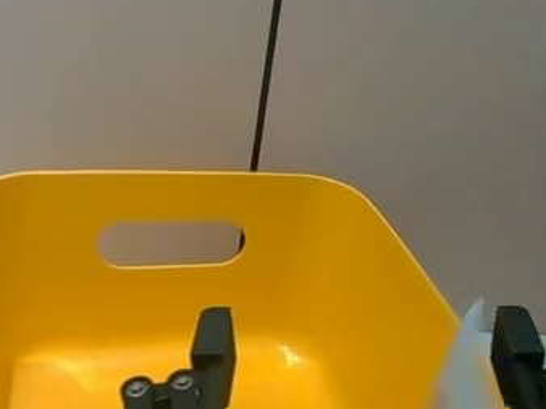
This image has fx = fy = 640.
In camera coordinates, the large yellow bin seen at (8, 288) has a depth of thirty-three centimetres.
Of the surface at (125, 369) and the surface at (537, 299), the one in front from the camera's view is the surface at (125, 369).
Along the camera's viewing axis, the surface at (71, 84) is thirty-four centimetres out.
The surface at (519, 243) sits forty-one centimetres from the camera.
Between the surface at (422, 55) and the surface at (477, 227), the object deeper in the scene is the surface at (477, 227).
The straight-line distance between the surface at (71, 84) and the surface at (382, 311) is twenty centimetres.
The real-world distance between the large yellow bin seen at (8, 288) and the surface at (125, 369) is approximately eight centimetres.
